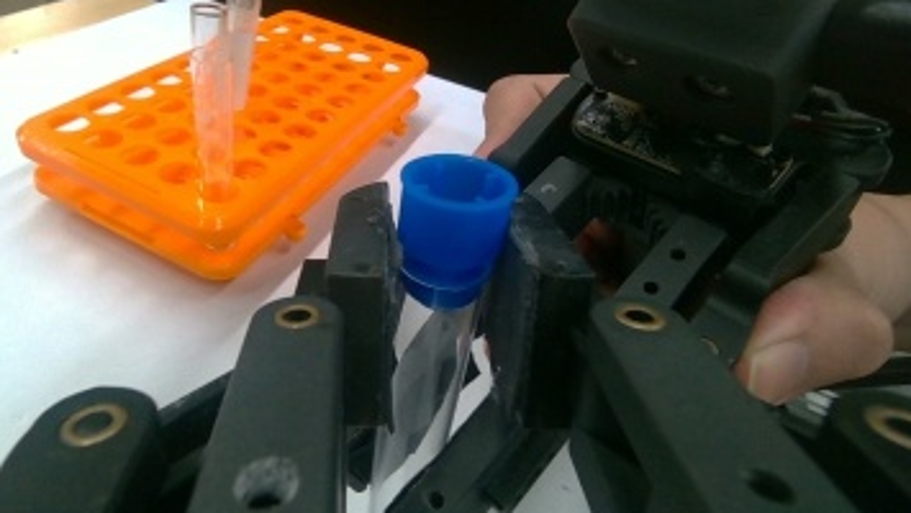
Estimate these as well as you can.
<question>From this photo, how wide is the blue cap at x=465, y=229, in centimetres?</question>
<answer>Around 1.7 centimetres, I'd say.</answer>
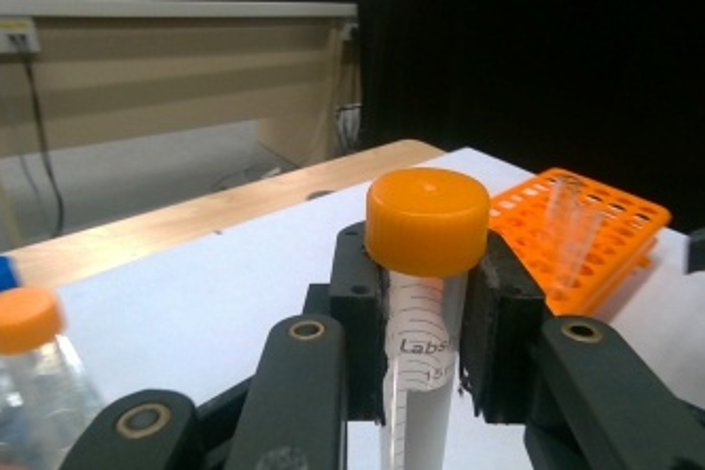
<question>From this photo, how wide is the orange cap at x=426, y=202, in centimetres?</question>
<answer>Around 2.2 centimetres, I'd say.</answer>
